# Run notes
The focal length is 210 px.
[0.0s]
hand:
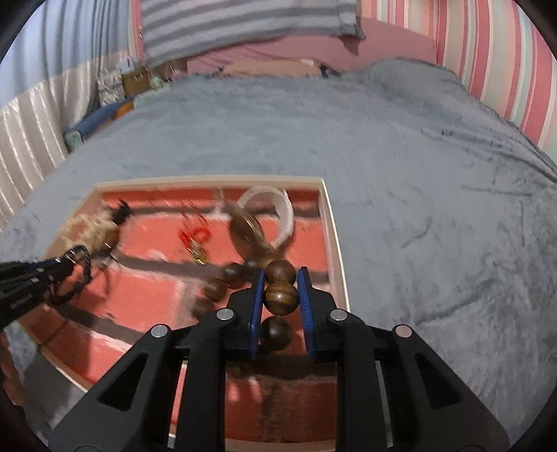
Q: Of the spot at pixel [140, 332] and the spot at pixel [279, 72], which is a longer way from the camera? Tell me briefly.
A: I think the spot at pixel [279, 72].
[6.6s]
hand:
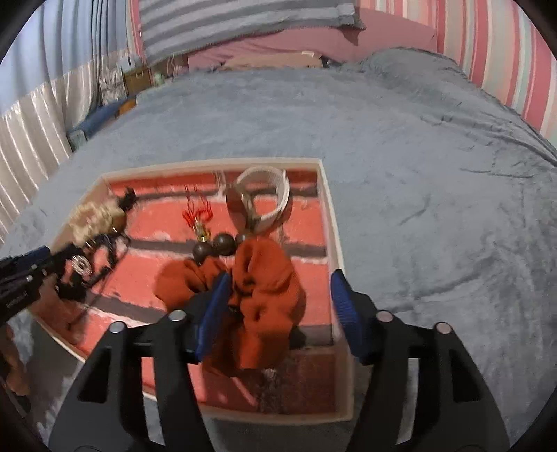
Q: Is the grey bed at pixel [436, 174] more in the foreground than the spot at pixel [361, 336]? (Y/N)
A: N
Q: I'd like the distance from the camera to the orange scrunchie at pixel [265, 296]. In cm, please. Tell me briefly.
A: I'd estimate 11.9 cm.
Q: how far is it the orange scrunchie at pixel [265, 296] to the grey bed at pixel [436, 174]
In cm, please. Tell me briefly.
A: Roughly 31.7 cm in a straight line.
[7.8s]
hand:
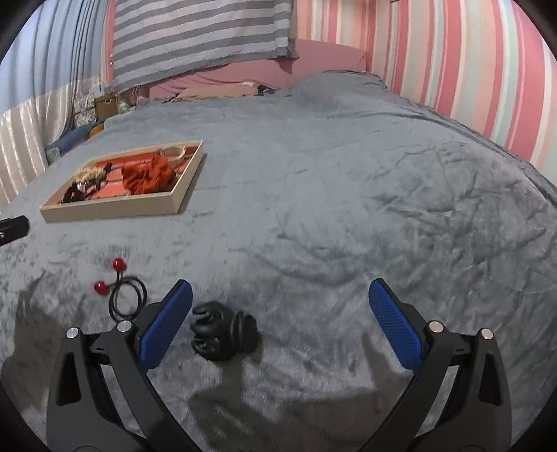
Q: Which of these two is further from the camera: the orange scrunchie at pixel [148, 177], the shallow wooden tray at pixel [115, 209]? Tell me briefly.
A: It would be the orange scrunchie.
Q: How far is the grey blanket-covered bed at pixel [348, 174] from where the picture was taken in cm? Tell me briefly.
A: It's about 34.6 cm away.
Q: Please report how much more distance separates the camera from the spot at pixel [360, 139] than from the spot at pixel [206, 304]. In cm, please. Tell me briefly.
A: 29.4 cm more distance.
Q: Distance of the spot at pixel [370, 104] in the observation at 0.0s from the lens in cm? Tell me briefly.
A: About 62.9 cm from the camera.
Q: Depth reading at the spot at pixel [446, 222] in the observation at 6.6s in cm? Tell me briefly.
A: The camera is 20.1 cm from the spot at pixel [446, 222] in the observation at 6.6s.
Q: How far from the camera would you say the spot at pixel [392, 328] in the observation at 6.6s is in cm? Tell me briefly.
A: Depth: 6.7 cm.
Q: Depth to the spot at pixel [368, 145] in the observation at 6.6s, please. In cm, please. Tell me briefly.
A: Around 32.8 cm.
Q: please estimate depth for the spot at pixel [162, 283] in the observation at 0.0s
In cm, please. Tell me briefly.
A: The depth is 17.1 cm.
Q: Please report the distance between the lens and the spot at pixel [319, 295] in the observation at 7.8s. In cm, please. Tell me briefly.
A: The camera is 19.3 cm from the spot at pixel [319, 295] in the observation at 7.8s.
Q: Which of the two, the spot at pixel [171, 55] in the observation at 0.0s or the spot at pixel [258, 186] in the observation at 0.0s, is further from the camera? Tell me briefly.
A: the spot at pixel [171, 55] in the observation at 0.0s
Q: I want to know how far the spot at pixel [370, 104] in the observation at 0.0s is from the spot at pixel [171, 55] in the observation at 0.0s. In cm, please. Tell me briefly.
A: ~161.0 cm
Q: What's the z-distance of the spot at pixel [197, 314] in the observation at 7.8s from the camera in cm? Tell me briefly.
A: Close to 14.5 cm.
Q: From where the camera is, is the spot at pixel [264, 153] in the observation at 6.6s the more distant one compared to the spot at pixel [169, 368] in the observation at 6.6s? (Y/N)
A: Y
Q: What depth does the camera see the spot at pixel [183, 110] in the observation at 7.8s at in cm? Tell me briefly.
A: Close to 97.8 cm.
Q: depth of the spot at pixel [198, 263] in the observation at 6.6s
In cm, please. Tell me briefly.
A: About 17.1 cm.
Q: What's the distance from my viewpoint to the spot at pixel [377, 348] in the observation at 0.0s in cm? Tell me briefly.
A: It's roughly 6.2 cm from the lens.
